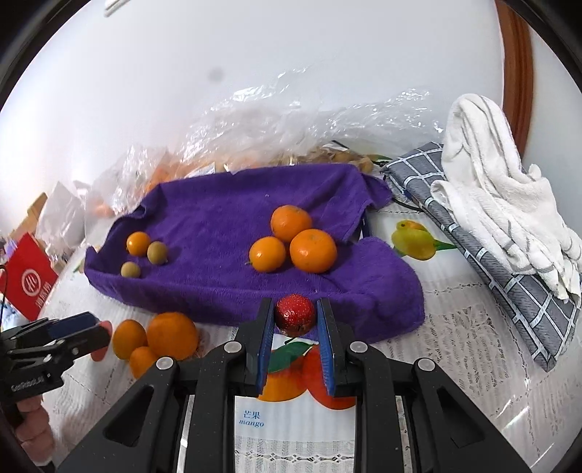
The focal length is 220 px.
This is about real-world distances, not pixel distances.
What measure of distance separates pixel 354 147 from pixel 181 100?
338 mm

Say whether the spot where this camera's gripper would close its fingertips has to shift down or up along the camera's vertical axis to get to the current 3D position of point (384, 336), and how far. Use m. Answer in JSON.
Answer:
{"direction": "down", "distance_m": 0.027}

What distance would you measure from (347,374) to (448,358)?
11.5 centimetres

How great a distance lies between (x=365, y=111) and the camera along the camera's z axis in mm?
239

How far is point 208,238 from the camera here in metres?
0.250

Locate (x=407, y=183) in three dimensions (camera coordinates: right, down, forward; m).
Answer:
(0.135, -0.077, 0.239)

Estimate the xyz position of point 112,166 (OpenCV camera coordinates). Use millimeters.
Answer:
(-382, -169, 328)

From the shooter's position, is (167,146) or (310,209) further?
(167,146)

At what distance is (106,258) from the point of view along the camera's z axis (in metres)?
0.218

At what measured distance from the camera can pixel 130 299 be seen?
183 mm

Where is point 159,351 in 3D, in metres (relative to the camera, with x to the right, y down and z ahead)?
(-0.100, 0.077, 0.131)

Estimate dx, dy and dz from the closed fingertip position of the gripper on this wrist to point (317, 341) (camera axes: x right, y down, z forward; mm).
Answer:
(15, 32, 24)

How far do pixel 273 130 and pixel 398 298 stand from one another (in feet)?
0.978

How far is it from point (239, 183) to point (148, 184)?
0.185m

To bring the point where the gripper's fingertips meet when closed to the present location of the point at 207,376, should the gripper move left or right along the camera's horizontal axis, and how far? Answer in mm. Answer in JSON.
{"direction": "left", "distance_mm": 29}

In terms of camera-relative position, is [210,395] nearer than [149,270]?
Yes

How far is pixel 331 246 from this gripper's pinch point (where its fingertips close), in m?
0.070

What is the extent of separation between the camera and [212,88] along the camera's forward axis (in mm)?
311

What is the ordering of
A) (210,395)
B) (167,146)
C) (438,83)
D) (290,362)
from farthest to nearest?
(167,146), (438,83), (290,362), (210,395)

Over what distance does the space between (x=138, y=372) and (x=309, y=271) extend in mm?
163

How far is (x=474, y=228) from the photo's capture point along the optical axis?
0.166 meters

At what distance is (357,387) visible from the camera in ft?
0.207

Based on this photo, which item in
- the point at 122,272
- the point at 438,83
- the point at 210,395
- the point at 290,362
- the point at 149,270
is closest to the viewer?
the point at 210,395

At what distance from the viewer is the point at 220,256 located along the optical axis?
225 mm

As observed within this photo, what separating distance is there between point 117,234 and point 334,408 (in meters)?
0.329

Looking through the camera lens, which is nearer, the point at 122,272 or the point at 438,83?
the point at 122,272

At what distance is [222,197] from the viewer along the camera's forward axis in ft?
1.030
